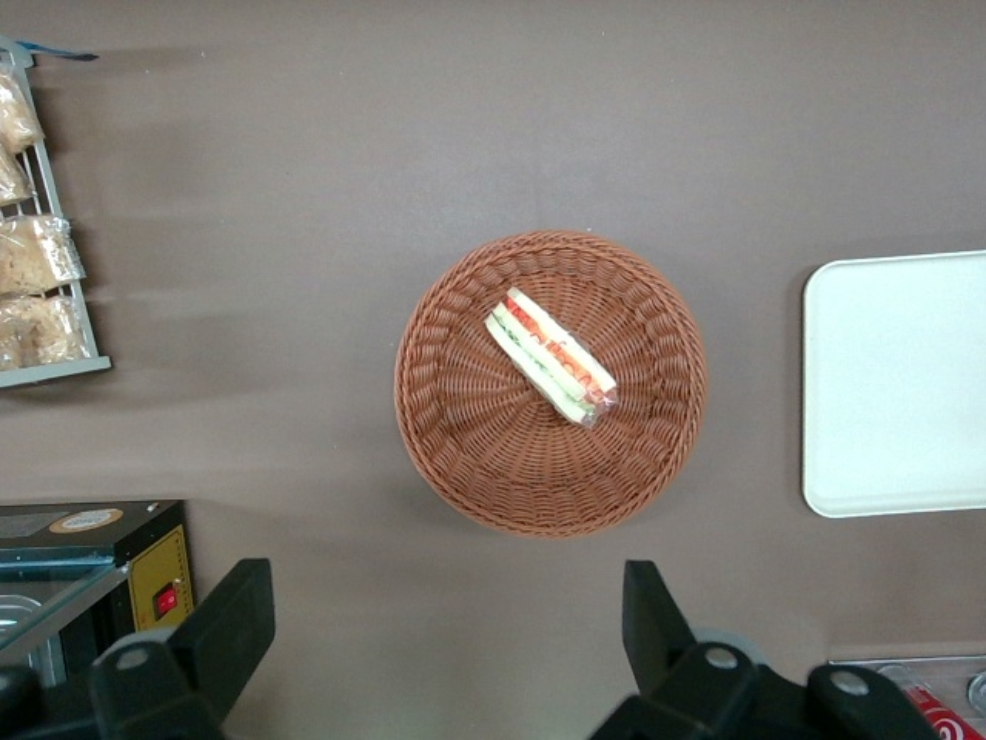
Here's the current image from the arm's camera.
[request] Where's the sandwich relative to you, gripper frame, all three ways in cm?
[reply] right by 6.0; up by 1.2; forward by 35.6
[request] What's the remaining forward stroke to the basket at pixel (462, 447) in cm? Number only.
[reply] 44.0
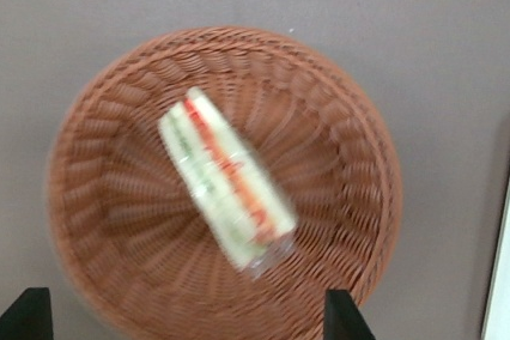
[request] Where's the sandwich relative to you, gripper frame, all three ways in cm?
[reply] right by 1.2; up by 0.0; forward by 17.0
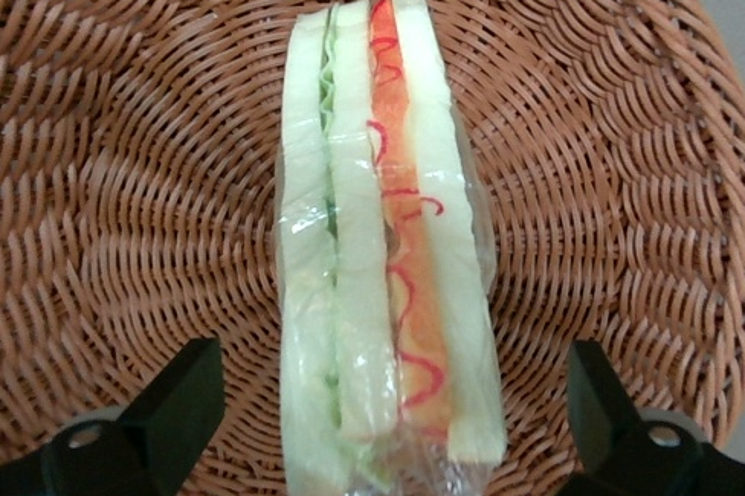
[request] Where's the sandwich at pixel (385, 273) relative to you, gripper frame, all three ways in cm?
[reply] left by 0.2; up by 3.0; back by 2.0
